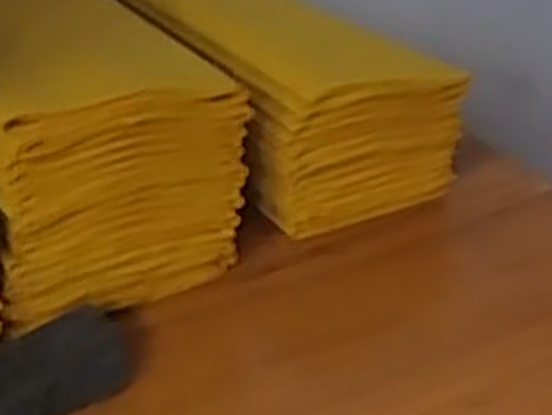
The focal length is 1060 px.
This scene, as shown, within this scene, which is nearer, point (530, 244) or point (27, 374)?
point (27, 374)

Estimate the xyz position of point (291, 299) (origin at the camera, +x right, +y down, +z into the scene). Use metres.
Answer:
(0.009, 0.051, 0.585)

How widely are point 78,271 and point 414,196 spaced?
224mm

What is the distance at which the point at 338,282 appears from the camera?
1.978 ft

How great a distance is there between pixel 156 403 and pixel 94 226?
0.097 m

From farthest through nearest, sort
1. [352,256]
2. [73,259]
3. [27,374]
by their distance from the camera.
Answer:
[352,256], [73,259], [27,374]

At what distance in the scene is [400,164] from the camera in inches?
25.44

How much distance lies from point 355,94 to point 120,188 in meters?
0.145

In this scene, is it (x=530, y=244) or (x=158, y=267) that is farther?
(x=530, y=244)

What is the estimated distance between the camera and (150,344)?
1.796 feet

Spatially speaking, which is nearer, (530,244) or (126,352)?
(126,352)

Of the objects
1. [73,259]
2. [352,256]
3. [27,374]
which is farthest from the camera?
[352,256]

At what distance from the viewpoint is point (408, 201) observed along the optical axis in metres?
0.664

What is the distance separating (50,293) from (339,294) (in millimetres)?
158

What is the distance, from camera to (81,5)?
635 millimetres

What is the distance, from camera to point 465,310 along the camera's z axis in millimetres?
574

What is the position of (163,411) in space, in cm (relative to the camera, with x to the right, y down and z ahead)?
(-5.4, 9.7, 50.5)

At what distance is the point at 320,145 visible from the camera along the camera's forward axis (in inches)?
23.75

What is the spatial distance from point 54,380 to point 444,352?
0.196 metres

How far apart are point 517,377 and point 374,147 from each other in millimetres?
170

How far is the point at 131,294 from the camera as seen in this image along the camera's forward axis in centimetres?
57.4

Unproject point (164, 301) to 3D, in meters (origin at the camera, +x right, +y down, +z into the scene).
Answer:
(-0.061, 0.051, 0.580)

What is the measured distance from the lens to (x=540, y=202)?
0.680m
